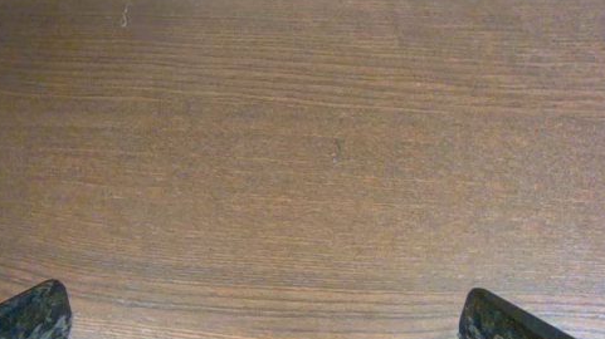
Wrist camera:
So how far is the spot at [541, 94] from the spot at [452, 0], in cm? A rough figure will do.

Around 10 cm

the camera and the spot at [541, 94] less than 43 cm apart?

Yes

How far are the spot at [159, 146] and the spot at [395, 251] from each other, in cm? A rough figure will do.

Around 20 cm

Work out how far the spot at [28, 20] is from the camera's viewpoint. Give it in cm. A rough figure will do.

Around 34 cm

